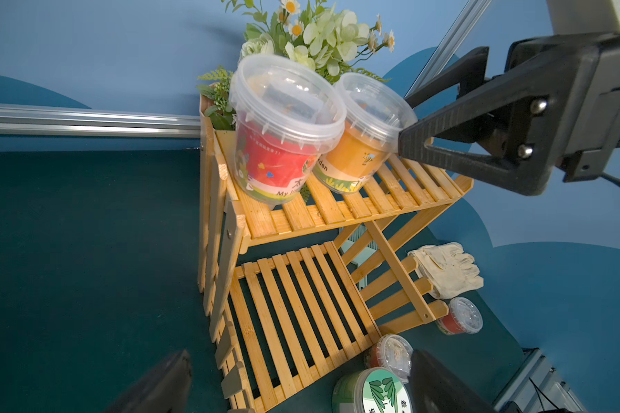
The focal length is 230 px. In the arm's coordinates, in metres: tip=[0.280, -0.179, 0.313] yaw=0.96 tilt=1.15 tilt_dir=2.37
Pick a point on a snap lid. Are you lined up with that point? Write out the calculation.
Snap lid: pixel (373, 96)
Where the gripper would land if lowered straight down: (240, 389)
Error right in the image ≈ 0.045 m
Error up in the image ≈ 0.160 m
Image right, in the arm's axes = (cos(yaw), sin(yaw)) = (cos(0.96), sin(0.96)) = (0.574, 0.819)
Image up, in the arm's axes = (-sin(yaw), cos(yaw)) = (-0.819, 0.574)
Move = error right × image right + error up × image up = 0.045 × (0.574, 0.819) + 0.160 × (-0.819, 0.574) = (-0.105, 0.129) m
New position = tip + move = (0.280, -0.179) + (-0.105, 0.129) = (0.175, -0.050) m
Distance to move = √((-0.105)² + 0.129²) = 0.166 m
Lined up (within 0.02 m)? 0.166 ≥ 0.02, so no
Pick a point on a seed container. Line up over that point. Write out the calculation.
Seed container: pixel (367, 121)
Where the gripper would land if lowered straight down: (240, 389)
Error right in the image ≈ 0.033 m
Error up in the image ≈ 0.123 m
Image right, in the arm's axes = (cos(yaw), sin(yaw)) = (cos(0.96), sin(0.96)) = (0.574, 0.819)
Image up, in the arm's axes = (-sin(yaw), cos(yaw)) = (-0.819, 0.574)
Move = error right × image right + error up × image up = 0.033 × (0.574, 0.819) + 0.123 × (-0.819, 0.574) = (-0.082, 0.098) m
New position = tip + move = (0.280, -0.179) + (-0.082, 0.098) = (0.198, -0.081) m
Distance to move = √((-0.082)² + 0.098²) = 0.128 m
Lined up to begin with (within 0.02 m)? 0.128 ≥ 0.02, so no
